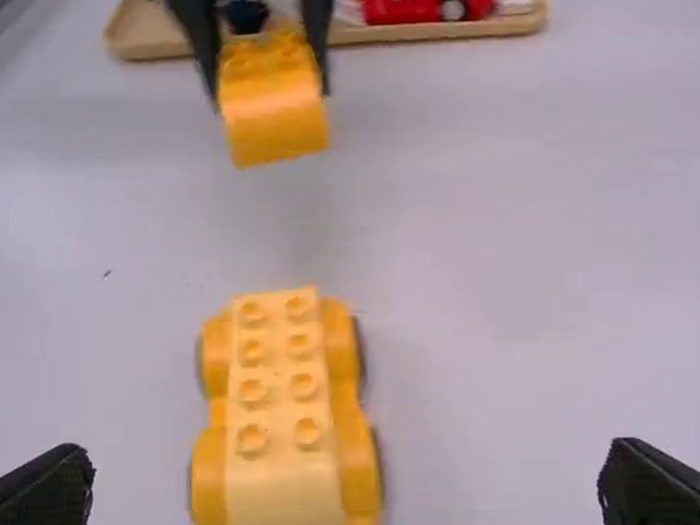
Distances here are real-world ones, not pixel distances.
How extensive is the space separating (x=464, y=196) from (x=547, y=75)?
170 millimetres

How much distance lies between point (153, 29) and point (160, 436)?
1.318ft

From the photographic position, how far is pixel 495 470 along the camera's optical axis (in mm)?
187

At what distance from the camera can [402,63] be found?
16.69 inches

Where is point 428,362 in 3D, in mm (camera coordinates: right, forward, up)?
(32, 221, -42)

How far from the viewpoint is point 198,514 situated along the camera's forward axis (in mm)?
150

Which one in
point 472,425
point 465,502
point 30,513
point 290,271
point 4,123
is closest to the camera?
point 30,513

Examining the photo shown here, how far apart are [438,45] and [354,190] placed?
0.683ft

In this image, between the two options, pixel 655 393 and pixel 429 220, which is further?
pixel 429 220

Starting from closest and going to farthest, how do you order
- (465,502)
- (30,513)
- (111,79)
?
1. (30,513)
2. (465,502)
3. (111,79)

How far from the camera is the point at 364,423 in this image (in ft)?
0.544

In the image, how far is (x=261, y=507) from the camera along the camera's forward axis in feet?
0.479

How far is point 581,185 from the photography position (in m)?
0.307

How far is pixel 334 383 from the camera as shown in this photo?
0.180 metres

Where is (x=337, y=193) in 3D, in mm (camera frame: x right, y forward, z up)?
(-7, 305, 39)

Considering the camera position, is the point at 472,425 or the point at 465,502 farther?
the point at 472,425

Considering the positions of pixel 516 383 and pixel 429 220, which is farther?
pixel 429 220

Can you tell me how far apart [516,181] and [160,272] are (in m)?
0.201

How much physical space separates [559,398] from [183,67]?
0.372 metres

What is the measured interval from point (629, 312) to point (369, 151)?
0.174 m

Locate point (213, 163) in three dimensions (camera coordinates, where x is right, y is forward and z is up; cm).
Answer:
(-8.4, 33.0, 6.1)

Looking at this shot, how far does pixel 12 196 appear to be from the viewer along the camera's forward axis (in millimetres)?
310

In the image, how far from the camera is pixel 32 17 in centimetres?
51.7
